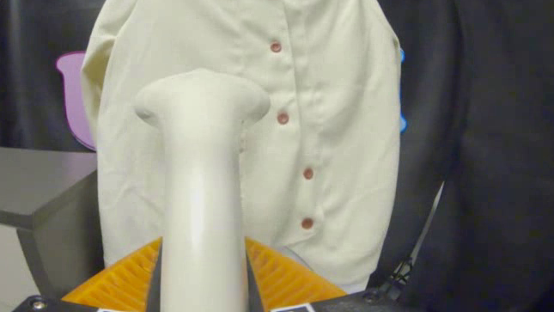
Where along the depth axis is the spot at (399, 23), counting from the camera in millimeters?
776 millimeters
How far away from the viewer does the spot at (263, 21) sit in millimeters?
328 millimeters
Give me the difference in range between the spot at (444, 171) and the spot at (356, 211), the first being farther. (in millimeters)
514 millimeters
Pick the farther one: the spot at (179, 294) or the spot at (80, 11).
The spot at (80, 11)
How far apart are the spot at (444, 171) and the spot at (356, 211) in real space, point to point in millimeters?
719 millimeters
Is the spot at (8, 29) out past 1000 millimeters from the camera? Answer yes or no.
No
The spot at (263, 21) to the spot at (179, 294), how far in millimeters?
352 millimeters
